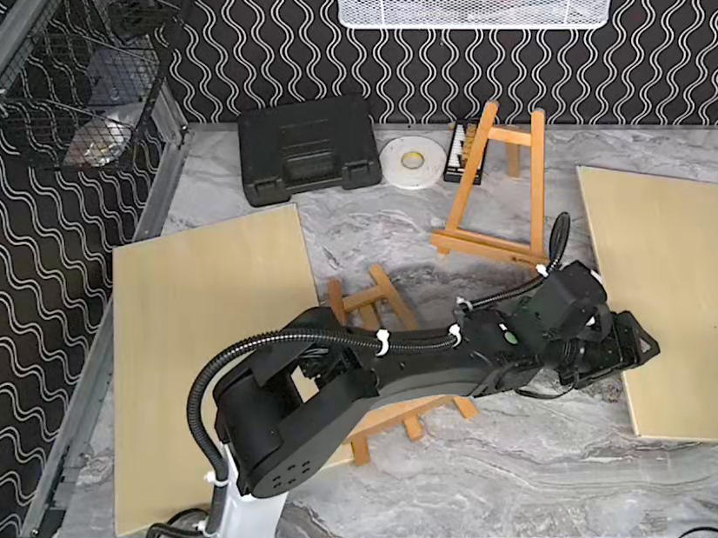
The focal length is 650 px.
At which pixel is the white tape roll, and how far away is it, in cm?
(408, 162), 116.9 cm
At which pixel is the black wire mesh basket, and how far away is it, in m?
(76, 79), 0.958 m
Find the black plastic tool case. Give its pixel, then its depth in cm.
(289, 149), 113.4 cm
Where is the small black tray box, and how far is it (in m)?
(454, 157), 1.161 m
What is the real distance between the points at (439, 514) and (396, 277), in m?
0.35
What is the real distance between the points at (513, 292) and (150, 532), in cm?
47.7
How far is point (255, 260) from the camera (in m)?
1.05
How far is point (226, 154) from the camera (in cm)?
118.3
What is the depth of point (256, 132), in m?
1.17
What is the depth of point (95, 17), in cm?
100.8
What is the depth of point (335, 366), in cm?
52.6
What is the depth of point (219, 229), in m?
1.09
